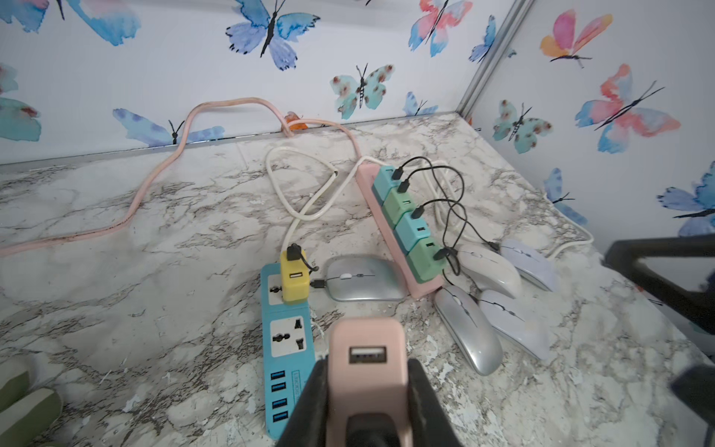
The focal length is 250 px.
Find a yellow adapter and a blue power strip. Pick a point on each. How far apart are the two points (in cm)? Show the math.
Yellow adapter: at (294, 269), depth ≈ 25.2 cm
Blue power strip: at (289, 352), depth ≈ 25.1 cm
Difference in the image plane ≈ 7.9 cm
Depth difference = 25.2 - 25.1 = 0.1 cm
Straight-line distance = sqrt(difference in the image plane^2 + depth difference^2) = sqrt(7.9^2 + 0.1^2) = 7.9 cm
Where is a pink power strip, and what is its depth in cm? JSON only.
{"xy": [368, 170], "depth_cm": 43.7}
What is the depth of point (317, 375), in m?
0.082
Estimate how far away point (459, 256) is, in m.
0.404
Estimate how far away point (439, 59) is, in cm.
58.6
